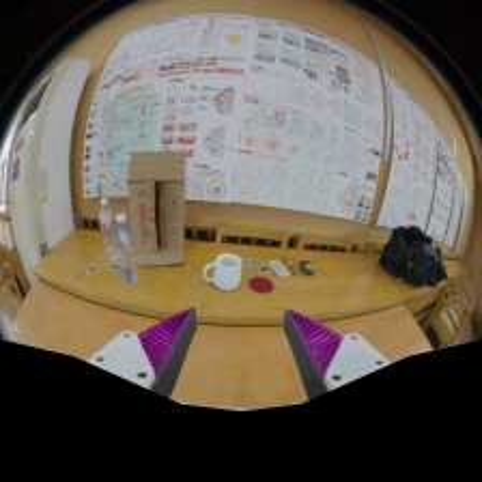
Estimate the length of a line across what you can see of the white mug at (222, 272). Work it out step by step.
True size ≈ 11.1 cm
Edge pixels: (222, 254), (222, 289)
Size in pixels = 289 − 254 = 35 px
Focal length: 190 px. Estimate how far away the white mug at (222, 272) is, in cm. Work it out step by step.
Depth = focal length × true size ÷ size in pixels = 190 × 11.1 ÷ 35 = 60.3 cm
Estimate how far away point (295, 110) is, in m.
0.68
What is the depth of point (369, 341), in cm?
46.2
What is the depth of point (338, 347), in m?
0.09
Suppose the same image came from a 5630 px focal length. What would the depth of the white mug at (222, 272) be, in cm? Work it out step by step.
Depth = focal length × true size ÷ size in pixels = 5630 × 11.1 ÷ 35 = 1785.5 cm
